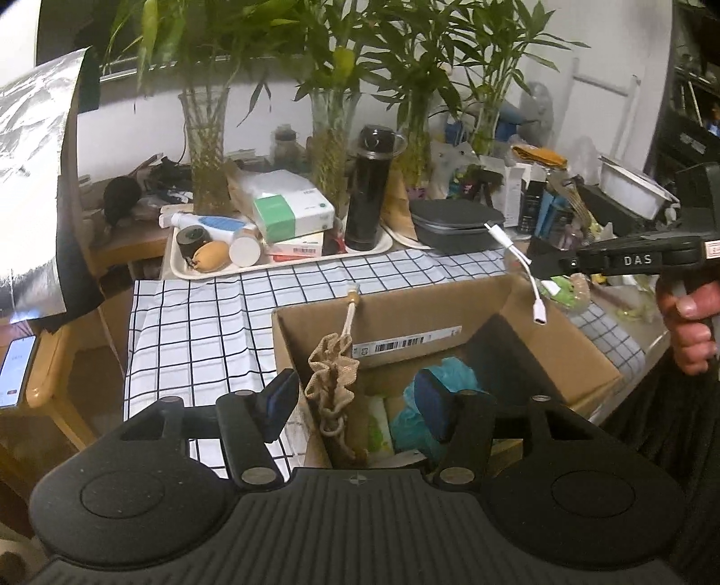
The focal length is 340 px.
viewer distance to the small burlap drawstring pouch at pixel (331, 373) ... 18.6cm
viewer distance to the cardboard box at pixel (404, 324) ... 30.5cm
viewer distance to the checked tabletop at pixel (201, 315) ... 46.0cm
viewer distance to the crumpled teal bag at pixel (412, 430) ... 28.5cm
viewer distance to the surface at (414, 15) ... 50.3cm
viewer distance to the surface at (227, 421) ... 8.2cm
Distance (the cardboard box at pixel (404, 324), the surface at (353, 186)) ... 37.3cm
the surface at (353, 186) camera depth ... 59.3cm
